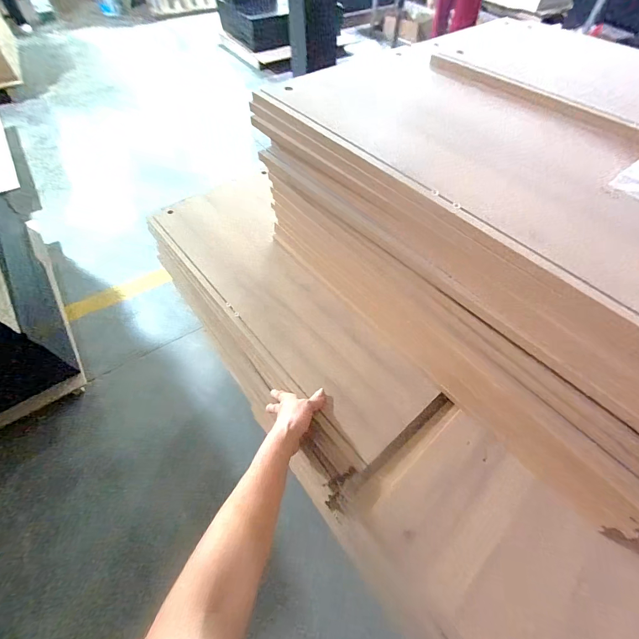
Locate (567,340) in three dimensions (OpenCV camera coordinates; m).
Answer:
(0.271, 0.023, 0.353)

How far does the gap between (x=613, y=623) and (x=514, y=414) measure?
0.263 metres

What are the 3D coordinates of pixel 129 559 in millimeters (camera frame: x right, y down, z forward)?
(-669, 845, 1141)

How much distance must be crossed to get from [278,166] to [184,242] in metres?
0.319

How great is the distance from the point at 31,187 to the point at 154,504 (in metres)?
2.182

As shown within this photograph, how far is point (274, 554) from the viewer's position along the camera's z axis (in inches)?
45.65

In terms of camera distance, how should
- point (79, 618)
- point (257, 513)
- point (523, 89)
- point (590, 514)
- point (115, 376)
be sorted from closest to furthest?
point (257, 513), point (590, 514), point (523, 89), point (79, 618), point (115, 376)

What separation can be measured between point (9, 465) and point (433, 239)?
1.486 meters

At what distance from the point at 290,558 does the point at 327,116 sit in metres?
1.340

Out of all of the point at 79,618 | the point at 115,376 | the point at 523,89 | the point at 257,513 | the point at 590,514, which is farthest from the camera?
the point at 115,376

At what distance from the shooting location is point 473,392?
0.526m

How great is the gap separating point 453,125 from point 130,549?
1.564 meters

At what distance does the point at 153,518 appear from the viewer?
4.026 ft

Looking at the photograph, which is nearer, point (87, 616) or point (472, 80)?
point (472, 80)

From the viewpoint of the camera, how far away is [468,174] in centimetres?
46.1

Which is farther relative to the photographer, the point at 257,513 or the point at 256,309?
the point at 256,309

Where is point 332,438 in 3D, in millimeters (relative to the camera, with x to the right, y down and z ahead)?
(22, 199, 543)

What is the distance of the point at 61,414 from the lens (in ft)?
4.082

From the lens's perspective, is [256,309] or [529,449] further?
[256,309]

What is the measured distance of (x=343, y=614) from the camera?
101.6 centimetres

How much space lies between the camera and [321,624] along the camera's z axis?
3.376ft

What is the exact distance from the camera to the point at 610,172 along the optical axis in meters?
0.429

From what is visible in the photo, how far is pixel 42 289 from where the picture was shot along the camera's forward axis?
135.4 cm
